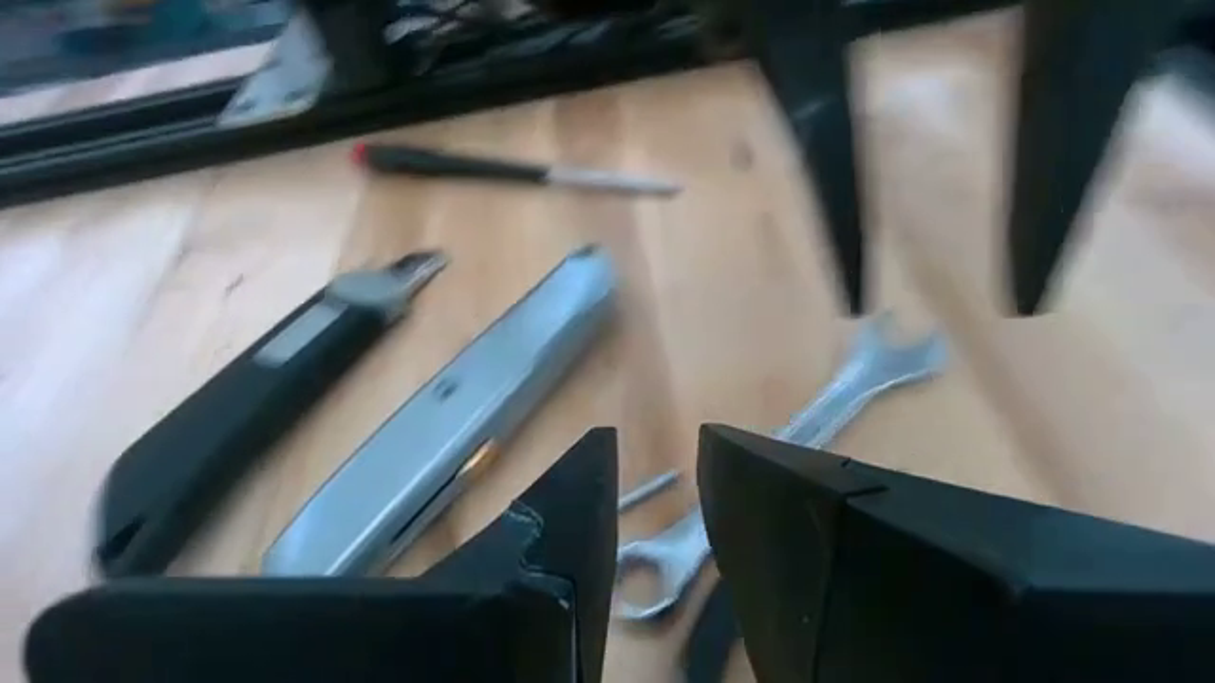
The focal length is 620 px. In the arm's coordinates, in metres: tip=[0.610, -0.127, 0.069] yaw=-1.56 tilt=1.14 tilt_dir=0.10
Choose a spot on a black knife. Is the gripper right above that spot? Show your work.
Black knife: at (249, 401)
Where the gripper would land: (698, 598)
Gap right in the picture ≈ -0.136 m
Gap up in the picture ≈ 0.062 m
Picture right, in the arm's axes = (cos(yaw), sin(yaw)) = (cos(-1.56), sin(-1.56)) = (0.011, -1.000)
Picture up, in the arm's axes = (-sin(yaw), cos(yaw)) = (1.000, 0.011)
Move = gap right × picture right + gap up × picture up = -0.136 × (0.011, -1.000) + 0.062 × (1.000, 0.011) = (0.061, 0.137) m
Target = tip + move = (0.610, -0.127) + (0.061, 0.137) = (0.671, 0.010) m
Distance to move = √(0.061² + 0.137²) = 0.150 m
Lined up (within 0.02 m)? 0.150 ≥ 0.02, so no
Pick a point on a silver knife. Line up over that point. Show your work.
Silver knife: at (447, 427)
Where the gripper would land: (698, 598)
Gap right in the picture ≈ -0.067 m
Gap up in the picture ≈ 0.047 m
Picture right, in the arm's axes = (cos(yaw), sin(yaw)) = (cos(-1.56), sin(-1.56)) = (0.011, -1.000)
Picture up, in the arm's axes = (-sin(yaw), cos(yaw)) = (1.000, 0.011)
Move = gap right × picture right + gap up × picture up = -0.067 × (0.011, -1.000) + 0.047 × (1.000, 0.011) = (0.046, 0.068) m
Target = tip + move = (0.610, -0.127) + (0.046, 0.068) = (0.656, -0.059) m
Distance to move = √(0.046² + 0.068²) = 0.082 m
Lined up before the move (within 0.02 m)? 0.082 ≥ 0.02, so no
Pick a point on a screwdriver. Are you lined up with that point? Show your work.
Screwdriver: at (504, 173)
Where the gripper would land: (698, 598)
Gap right in the picture ≈ -0.071 m
Gap up in the picture ≈ 0.197 m
Picture right, in the arm's axes = (cos(yaw), sin(yaw)) = (cos(-1.56), sin(-1.56)) = (0.011, -1.000)
Picture up, in the arm's axes = (-sin(yaw), cos(yaw)) = (1.000, 0.011)
Move = gap right × picture right + gap up × picture up = -0.071 × (0.011, -1.000) + 0.197 × (1.000, 0.011) = (0.196, 0.073) m
Target = tip + move = (0.610, -0.127) + (0.196, 0.073) = (0.806, -0.054) m
Distance to move = √(0.196² + 0.073²) = 0.209 m
Lined up (within 0.02 m)? 0.209 ≥ 0.02, so no
